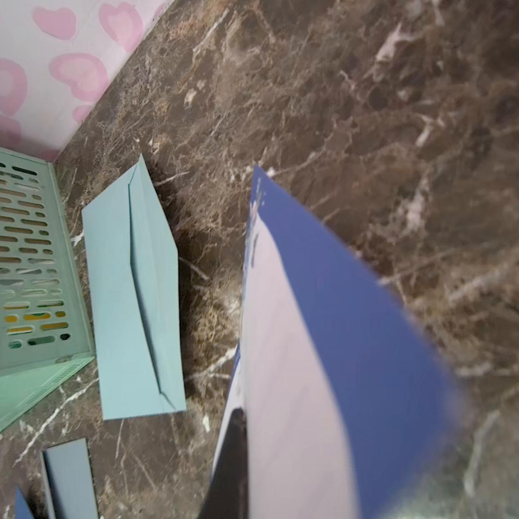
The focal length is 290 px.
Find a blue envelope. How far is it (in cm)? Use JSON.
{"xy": [128, 236], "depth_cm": 29.2}
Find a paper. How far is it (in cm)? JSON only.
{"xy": [64, 462], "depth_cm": 34.4}
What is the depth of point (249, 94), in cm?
22.0
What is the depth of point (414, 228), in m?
0.157
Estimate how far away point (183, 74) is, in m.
0.261
